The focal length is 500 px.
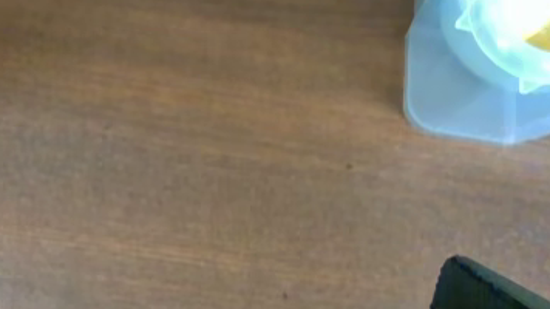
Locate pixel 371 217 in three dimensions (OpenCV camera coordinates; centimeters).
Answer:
(5.8, 3.8, 32.9)

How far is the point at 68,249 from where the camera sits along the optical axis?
0.299m

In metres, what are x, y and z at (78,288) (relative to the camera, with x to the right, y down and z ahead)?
(-0.118, 0.080, 0.295)

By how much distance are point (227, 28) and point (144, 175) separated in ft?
0.394

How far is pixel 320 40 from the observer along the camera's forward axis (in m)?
0.358

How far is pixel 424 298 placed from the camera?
32.0cm

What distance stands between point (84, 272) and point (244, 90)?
0.510 feet

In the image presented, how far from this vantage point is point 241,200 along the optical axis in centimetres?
32.1

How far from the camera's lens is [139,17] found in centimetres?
34.6

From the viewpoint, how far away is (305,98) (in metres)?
0.345

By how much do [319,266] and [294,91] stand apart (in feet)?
0.375

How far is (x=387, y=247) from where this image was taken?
0.325 metres

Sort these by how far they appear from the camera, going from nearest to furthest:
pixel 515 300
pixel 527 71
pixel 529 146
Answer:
pixel 515 300, pixel 527 71, pixel 529 146

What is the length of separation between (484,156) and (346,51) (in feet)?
0.368

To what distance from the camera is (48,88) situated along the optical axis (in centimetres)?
32.4

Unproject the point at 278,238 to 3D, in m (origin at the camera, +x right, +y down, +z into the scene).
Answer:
(0.001, 0.051, 0.318)

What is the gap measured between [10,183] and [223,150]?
5.48 inches

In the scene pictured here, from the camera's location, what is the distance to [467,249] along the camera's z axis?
0.331 meters

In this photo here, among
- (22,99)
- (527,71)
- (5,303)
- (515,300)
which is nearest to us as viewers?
(515,300)

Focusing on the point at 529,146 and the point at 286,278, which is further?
the point at 529,146

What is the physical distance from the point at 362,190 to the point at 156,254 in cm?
13.5

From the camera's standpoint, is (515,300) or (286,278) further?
(286,278)

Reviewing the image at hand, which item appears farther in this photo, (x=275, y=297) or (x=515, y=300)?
(x=275, y=297)
